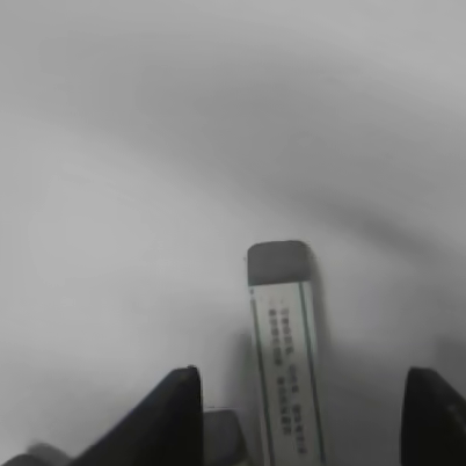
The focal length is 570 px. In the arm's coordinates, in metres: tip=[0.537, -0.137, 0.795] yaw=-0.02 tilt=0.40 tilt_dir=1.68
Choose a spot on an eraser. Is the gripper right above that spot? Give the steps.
Eraser: at (289, 376)
Spot straight below the gripper: (302, 386)
Error right in the image ≈ -0.004 m
Error up in the image ≈ 0.003 m
Image right, in the arm's axes = (cos(yaw), sin(yaw)) = (cos(-0.02), sin(-0.02)) = (1.000, -0.020)
Image up, in the arm's axes = (-sin(yaw), cos(yaw)) = (0.020, 1.000)
Move = error right × image right + error up × image up = -0.004 × (1.000, -0.020) + 0.003 × (0.020, 1.000) = (-0.004, 0.003) m
New position = tip + move = (0.537, -0.137) + (-0.004, 0.003) = (0.533, -0.134) m
Distance to move = √((-0.004)² + 0.003²) = 0.005 m
Lined up (within 0.02 m)? 0.005 < 0.02, so yes
